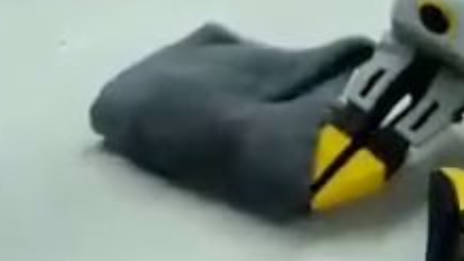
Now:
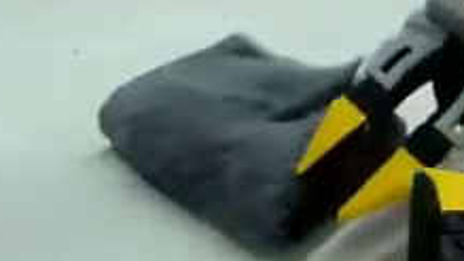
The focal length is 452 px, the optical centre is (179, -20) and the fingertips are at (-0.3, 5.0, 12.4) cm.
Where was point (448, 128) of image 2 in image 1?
[407, 128]
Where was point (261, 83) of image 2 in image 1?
[246, 68]
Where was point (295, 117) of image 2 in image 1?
[286, 99]
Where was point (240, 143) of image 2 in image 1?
[233, 126]
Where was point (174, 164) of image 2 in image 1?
[168, 150]
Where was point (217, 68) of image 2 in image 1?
[201, 57]
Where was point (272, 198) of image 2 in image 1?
[264, 179]
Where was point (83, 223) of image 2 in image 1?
[77, 211]
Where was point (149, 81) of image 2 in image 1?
[138, 73]
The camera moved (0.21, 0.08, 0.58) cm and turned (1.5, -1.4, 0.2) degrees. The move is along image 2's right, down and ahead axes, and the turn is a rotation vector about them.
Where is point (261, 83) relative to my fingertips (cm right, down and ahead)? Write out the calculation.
In image 1: (246, 68)
Lens distortion: small
Without the rotation = (246, 68) rotated by (-1.5, 1.4, -0.2) degrees = (258, 80)
Parallax in x = 258 − 261 = -3 px, too small to triangulate
Depth ≈ 34.3 cm
Right of the camera ≈ 6.4 cm
Down from the camera ≈ 8.1 cm
From the fingertips = (right, down, depth) − fingertips = (6.4, 8.1, 34.3) − (-0.3, 5.0, 12.4) = (6.7, 3.1, 21.9) cm
Between the fingers? no
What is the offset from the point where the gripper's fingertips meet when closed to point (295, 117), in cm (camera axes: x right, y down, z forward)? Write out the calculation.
In image 1: (286, 99)
Lens distortion: too large to triangulate
Depth ≈ 30.0 cm
Right of the camera ≈ 8.1 cm
Down from the camera ≈ 9.6 cm
From the fingertips = (right, down, depth) − fingertips = (8.1, 9.6, 30.0) − (-0.3, 5.0, 12.4) = (8.4, 4.6, 17.6) cm
Between the fingers? no
